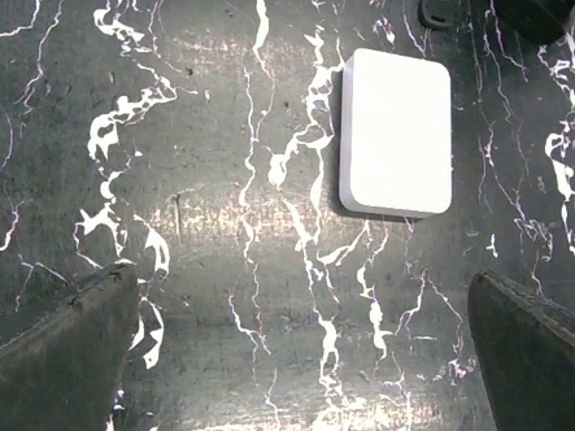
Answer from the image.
Please identify which of pixel 244,117 and pixel 528,321 is nearest the camera.
Pixel 528,321
Please identify which of pixel 561,205 and pixel 151,309 is nearest the camera.
Pixel 151,309
From where this photo was taken, how far away is pixel 162,381? Measure in inches.
12.5 inches
How far back from the lens is pixel 0,131? Measure in inches.
12.6 inches
